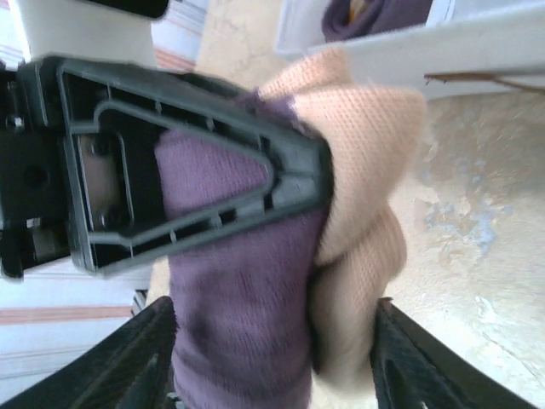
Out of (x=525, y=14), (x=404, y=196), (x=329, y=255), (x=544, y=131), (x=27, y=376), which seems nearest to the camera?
(x=329, y=255)

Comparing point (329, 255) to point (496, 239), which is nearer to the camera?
point (329, 255)

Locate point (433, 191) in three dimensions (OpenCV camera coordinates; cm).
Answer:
(10.8, -0.7, 22.2)

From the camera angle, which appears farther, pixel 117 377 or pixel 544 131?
pixel 544 131

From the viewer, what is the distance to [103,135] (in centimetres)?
9.7

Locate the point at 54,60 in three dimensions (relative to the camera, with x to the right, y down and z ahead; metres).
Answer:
(-0.059, -0.039, 0.091)

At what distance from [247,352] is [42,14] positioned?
0.122 m

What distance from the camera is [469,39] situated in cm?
13.7

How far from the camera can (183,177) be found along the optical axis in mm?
98

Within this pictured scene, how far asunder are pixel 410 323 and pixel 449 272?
0.151m

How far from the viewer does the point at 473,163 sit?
0.669 ft

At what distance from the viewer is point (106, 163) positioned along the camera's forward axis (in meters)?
0.099

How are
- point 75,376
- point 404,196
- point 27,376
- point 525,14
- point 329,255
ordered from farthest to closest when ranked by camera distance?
point 27,376
point 404,196
point 525,14
point 329,255
point 75,376

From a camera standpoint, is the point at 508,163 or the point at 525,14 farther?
the point at 508,163

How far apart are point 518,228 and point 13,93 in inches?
9.05

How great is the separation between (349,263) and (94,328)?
0.751 metres

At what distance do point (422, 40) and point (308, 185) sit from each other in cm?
11.2

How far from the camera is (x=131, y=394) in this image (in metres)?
0.078

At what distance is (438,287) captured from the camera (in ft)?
0.691

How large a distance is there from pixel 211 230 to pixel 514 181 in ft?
0.592

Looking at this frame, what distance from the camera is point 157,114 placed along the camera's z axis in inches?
3.46

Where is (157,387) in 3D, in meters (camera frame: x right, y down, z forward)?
(-0.030, 0.049, 0.088)

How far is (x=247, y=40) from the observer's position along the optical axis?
0.463m
